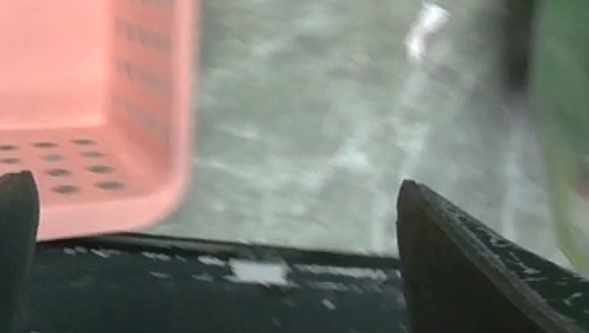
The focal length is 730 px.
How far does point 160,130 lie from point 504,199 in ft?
0.810

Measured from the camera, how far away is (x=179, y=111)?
234mm

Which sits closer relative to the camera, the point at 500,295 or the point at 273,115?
the point at 500,295

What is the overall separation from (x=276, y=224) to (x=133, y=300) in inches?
3.06

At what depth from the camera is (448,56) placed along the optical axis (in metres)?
0.381

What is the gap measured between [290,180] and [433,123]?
0.283 feet

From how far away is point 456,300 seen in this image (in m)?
0.110

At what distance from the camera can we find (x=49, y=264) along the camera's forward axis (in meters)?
0.315

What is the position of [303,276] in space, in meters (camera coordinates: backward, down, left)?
(-0.378, 0.056, -0.004)

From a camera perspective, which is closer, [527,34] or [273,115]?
[273,115]

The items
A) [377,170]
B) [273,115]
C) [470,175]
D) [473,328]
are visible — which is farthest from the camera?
[470,175]

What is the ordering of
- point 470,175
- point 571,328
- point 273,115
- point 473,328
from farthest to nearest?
point 470,175
point 273,115
point 473,328
point 571,328

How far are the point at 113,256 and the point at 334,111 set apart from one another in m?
0.126

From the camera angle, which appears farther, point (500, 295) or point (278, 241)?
point (278, 241)

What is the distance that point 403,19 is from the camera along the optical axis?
0.362 meters

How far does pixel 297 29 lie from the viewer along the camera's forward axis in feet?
1.108

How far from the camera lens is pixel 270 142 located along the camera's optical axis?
34.8 centimetres

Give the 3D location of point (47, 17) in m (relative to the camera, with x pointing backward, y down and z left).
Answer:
(-0.283, -0.060, 0.099)

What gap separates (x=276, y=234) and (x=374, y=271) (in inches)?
2.58

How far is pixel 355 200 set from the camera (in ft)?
1.249

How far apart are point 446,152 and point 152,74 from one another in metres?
0.199

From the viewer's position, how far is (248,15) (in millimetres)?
325

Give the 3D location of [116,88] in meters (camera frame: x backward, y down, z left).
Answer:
(-0.286, -0.031, 0.071)
